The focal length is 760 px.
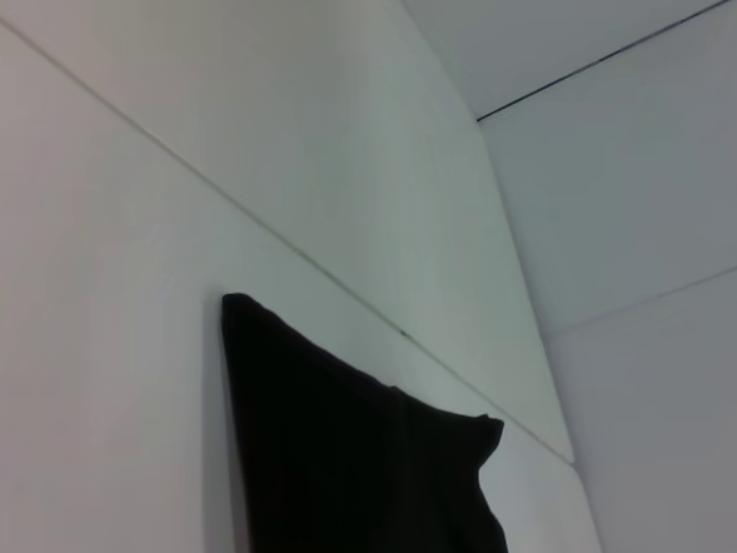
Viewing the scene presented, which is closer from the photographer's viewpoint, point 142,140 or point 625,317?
point 142,140

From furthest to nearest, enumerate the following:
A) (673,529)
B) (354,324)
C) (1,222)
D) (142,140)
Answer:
(673,529), (354,324), (142,140), (1,222)

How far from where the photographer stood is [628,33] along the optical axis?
1.074m

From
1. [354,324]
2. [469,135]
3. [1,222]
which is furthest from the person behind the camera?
[469,135]

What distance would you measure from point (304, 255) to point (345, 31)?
33.5 centimetres

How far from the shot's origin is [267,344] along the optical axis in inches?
14.40

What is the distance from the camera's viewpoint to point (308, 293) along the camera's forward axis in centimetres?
45.1

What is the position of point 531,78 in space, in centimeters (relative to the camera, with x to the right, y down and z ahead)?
(24.0, -29.3, 113.0)

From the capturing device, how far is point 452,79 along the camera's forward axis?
3.640ft

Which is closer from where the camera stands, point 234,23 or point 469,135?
point 234,23

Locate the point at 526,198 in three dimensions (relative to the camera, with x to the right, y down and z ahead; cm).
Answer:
(22.7, -11.3, 109.8)

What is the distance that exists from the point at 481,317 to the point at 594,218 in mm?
346

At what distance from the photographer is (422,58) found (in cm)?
98.7

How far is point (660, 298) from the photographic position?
948mm

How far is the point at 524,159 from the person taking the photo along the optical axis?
1.123 meters

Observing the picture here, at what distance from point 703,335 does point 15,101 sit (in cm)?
82.0

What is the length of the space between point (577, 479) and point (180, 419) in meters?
0.683

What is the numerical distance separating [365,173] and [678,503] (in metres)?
0.532

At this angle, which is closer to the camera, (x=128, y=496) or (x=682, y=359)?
(x=128, y=496)

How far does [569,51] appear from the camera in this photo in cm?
109.4

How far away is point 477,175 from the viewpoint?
1.022 meters

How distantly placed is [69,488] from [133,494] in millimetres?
28

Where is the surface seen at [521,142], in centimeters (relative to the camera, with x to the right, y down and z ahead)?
(22.7, -20.1, 113.7)
